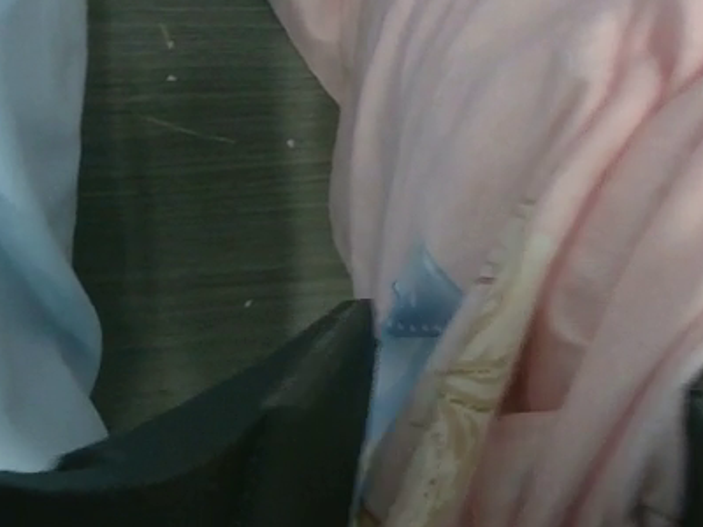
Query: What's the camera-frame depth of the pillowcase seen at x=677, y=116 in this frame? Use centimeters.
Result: That's 11.5 centimeters.
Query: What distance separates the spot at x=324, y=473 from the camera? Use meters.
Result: Close to 0.115 meters.
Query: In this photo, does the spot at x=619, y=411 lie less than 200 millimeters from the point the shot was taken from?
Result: Yes
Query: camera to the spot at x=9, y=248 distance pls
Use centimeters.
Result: Maybe 20.6 centimeters.
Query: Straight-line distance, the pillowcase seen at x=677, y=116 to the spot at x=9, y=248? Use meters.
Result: approx 0.164 meters
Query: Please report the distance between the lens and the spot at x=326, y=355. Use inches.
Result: I'd estimate 4.6 inches.
